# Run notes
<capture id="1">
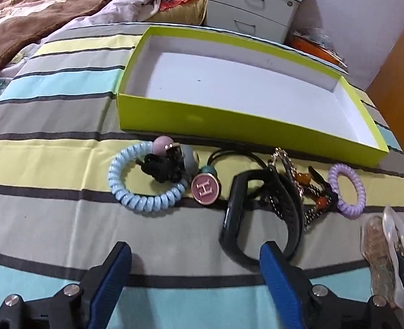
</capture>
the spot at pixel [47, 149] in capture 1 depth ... 14.7 cm
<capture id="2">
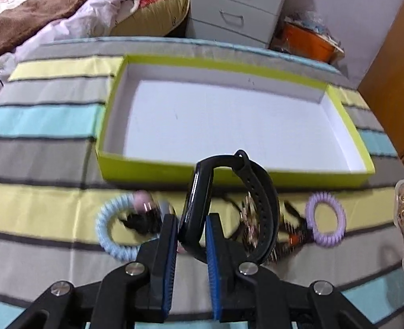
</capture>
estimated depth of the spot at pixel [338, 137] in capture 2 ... 28.8 cm
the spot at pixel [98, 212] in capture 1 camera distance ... 12.8 cm
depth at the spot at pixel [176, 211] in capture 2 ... 19.4 cm
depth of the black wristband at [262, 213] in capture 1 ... 15.1 cm
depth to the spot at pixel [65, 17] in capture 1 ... 44.2 cm
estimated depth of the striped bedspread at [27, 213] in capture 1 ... 11.6 cm
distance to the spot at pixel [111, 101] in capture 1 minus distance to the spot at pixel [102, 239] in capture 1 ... 6.6 cm
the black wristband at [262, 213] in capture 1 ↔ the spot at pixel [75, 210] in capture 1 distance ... 12.7 cm
